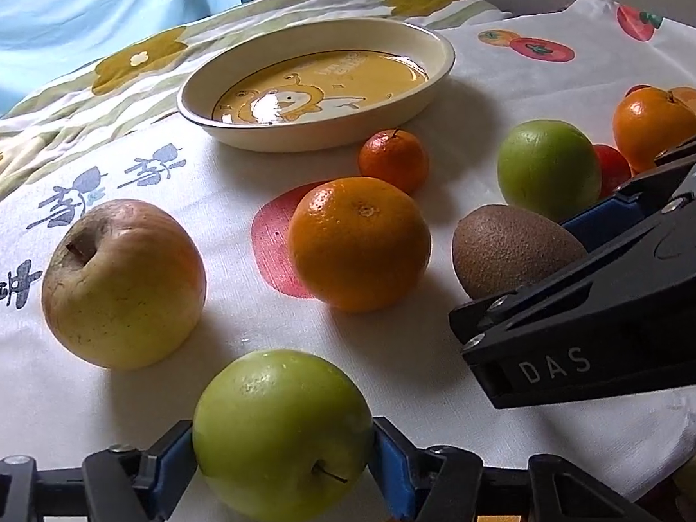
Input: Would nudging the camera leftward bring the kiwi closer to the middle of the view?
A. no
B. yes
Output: A
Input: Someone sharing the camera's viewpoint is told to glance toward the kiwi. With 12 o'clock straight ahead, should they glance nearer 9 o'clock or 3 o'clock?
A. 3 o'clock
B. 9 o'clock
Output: A
